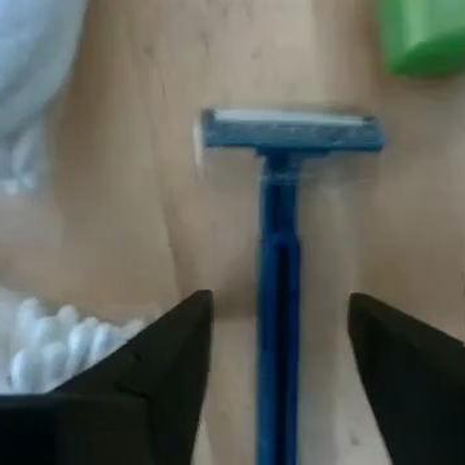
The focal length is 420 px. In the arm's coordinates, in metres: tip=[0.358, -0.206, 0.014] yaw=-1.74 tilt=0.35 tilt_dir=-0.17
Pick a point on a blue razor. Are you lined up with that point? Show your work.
Blue razor: pixel (277, 258)
Going straight down, the gripper lands at: (282, 310)
Error right in the image ≈ -0.001 m
Error up in the image ≈ 0.014 m
Image right, in the arm's axes = (cos(yaw), sin(yaw)) = (cos(-1.74), sin(-1.74)) = (-0.168, -0.986)
Image up, in the arm's axes = (-sin(yaw), cos(yaw)) = (0.986, -0.168)
Move = error right × image right + error up × image up = -0.001 × (-0.168, -0.986) + 0.014 × (0.986, -0.168) = (0.014, -0.001) m
Target = tip + move = (0.358, -0.206) + (0.014, -0.001) = (0.372, -0.207) m
Distance to move = √(0.014² + (-0.001)²) = 0.014 m
Lined up (within 0.02 m)? 0.014 < 0.02, so yes
